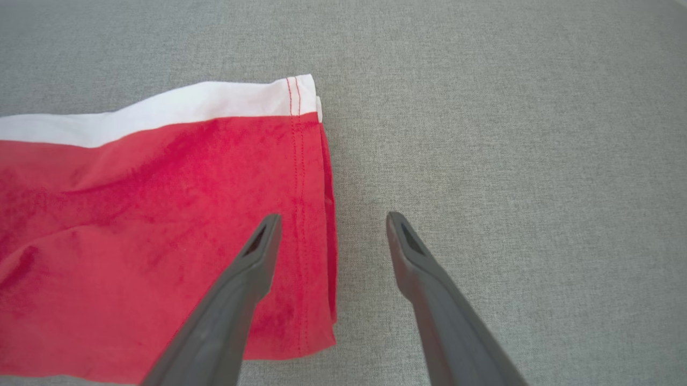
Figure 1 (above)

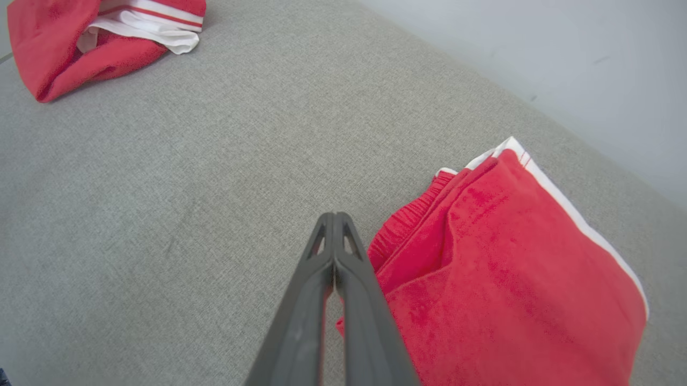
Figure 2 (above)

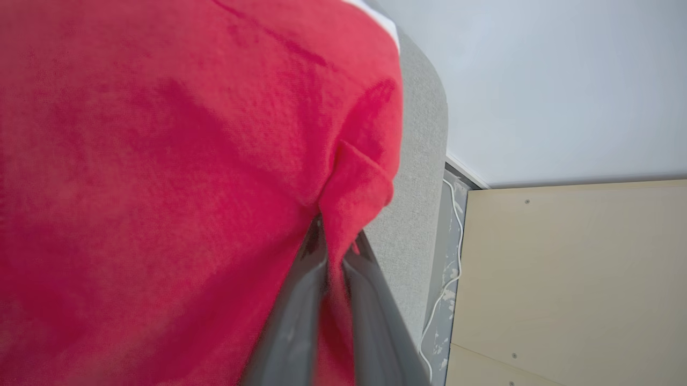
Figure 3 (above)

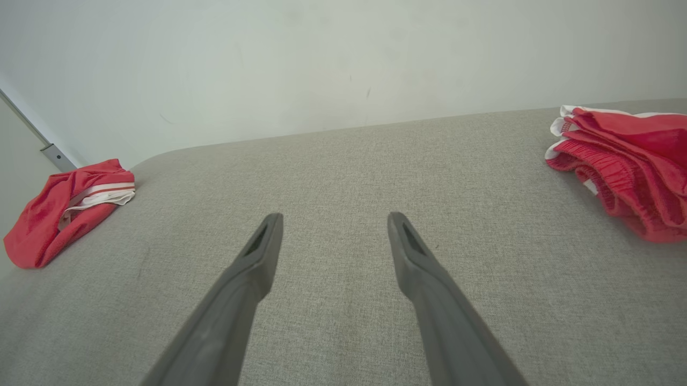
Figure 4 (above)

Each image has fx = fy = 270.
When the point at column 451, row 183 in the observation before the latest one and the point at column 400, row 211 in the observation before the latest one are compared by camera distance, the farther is the point at column 451, row 183 in the observation before the latest one.
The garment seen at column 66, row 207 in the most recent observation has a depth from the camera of 347 mm.
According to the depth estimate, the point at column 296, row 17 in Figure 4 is 481 mm from the camera.
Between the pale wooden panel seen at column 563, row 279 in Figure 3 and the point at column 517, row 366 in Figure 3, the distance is 286 mm.
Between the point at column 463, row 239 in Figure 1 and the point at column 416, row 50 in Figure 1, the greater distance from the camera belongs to the point at column 416, row 50 in Figure 1.
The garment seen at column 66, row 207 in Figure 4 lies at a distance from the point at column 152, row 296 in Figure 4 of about 247 mm.
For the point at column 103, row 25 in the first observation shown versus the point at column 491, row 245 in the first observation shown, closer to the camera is the point at column 491, row 245 in the first observation shown.
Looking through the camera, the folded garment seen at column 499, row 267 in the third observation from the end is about 126 mm away.
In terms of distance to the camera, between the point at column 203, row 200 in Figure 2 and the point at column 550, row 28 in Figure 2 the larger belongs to the point at column 550, row 28 in Figure 2.
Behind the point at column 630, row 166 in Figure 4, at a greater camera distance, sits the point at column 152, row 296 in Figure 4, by 67 mm.
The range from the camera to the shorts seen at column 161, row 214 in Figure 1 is 141 mm.
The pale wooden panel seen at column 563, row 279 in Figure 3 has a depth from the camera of 725 mm.
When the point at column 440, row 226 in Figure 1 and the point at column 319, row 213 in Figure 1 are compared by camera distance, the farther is the point at column 440, row 226 in Figure 1.
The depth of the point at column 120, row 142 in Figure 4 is 787 mm.
